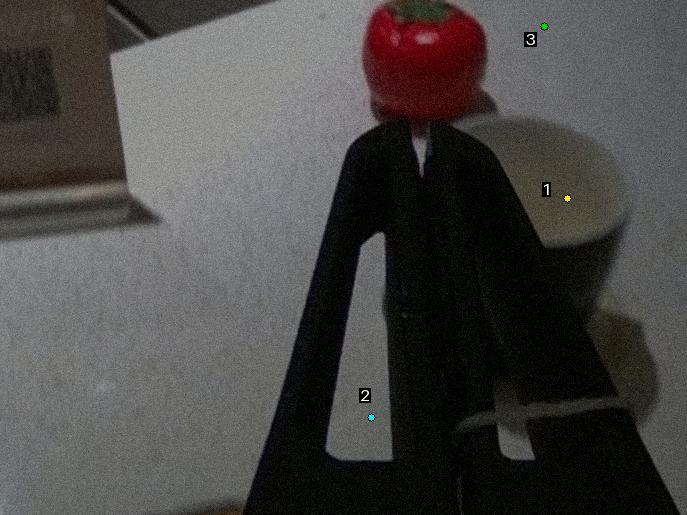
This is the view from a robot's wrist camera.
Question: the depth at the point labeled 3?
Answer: 701 mm.

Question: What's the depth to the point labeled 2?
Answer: It's 437 mm away.

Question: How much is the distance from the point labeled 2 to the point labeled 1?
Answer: ~129 mm

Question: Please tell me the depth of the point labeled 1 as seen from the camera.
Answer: Roughly 433 mm.

